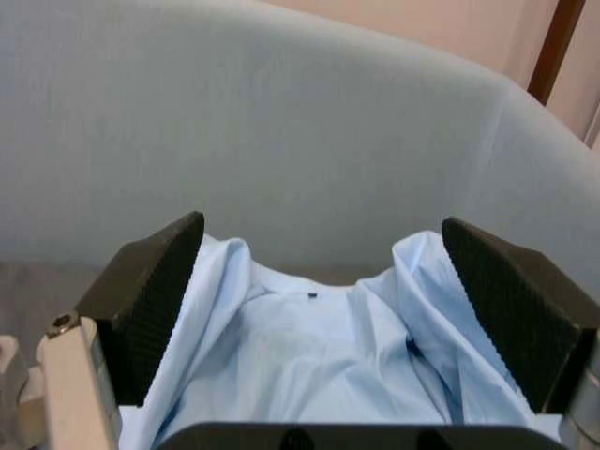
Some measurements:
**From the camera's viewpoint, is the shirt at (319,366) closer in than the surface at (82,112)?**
yes

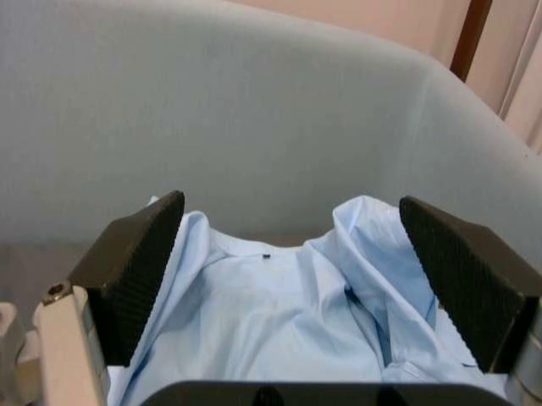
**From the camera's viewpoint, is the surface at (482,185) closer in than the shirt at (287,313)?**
no

